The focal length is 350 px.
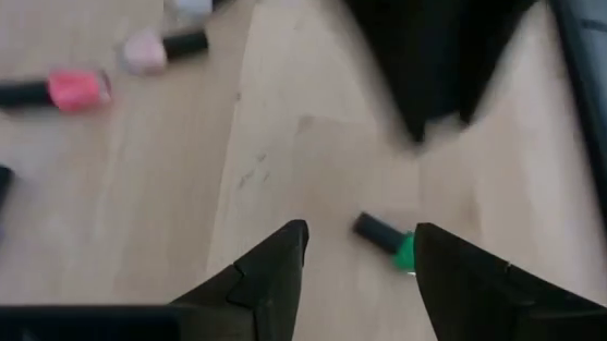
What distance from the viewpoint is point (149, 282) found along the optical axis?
20.4 cm

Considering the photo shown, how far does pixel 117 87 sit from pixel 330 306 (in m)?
0.204

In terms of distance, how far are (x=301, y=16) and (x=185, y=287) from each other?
0.748ft

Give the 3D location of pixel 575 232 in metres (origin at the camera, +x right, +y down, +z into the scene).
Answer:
(0.216, 0.049, 0.265)

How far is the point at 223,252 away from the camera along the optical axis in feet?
0.712

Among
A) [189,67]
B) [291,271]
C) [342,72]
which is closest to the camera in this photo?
[291,271]

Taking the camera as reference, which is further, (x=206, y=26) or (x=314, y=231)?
(x=206, y=26)

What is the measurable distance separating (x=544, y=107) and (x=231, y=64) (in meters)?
0.279

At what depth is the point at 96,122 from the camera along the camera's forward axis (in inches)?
9.23

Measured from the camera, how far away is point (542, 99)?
1.025ft

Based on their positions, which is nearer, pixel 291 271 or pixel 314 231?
pixel 291 271

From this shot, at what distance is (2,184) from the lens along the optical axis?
0.200 m

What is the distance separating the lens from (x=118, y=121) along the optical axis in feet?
0.778

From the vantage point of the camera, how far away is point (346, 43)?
29.6cm

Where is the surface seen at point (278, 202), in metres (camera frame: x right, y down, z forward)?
(-0.016, 0.021, 0.235)

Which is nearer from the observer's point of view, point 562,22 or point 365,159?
point 365,159

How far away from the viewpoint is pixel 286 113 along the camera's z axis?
261 mm

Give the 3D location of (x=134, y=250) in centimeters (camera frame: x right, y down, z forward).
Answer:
(-9.9, 4.7, 21.0)

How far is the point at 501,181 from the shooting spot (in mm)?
271

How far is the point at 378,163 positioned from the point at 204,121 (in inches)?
5.04

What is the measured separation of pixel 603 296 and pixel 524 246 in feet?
0.228

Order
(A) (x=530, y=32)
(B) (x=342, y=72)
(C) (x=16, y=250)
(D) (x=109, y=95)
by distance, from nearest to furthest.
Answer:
1. (C) (x=16, y=250)
2. (D) (x=109, y=95)
3. (B) (x=342, y=72)
4. (A) (x=530, y=32)

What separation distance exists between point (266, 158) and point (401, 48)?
0.148m
